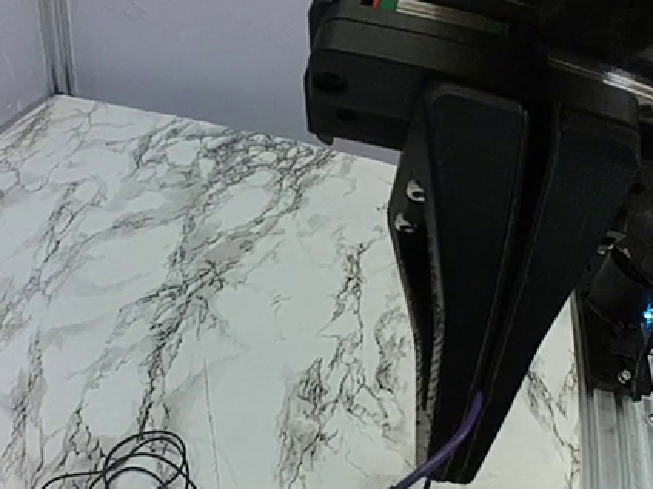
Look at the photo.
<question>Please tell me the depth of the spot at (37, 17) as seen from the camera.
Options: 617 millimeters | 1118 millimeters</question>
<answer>617 millimeters</answer>
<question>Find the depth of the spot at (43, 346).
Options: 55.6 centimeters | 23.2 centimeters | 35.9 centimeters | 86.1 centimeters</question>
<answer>35.9 centimeters</answer>
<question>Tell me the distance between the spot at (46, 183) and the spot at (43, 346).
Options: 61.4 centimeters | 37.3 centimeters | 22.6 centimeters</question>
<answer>22.6 centimeters</answer>
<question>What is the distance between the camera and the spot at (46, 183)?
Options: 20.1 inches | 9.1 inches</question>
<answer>20.1 inches</answer>
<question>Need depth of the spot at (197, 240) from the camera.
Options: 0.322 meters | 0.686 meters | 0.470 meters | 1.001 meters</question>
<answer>0.470 meters</answer>
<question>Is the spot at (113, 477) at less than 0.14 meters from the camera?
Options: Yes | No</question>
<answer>No</answer>
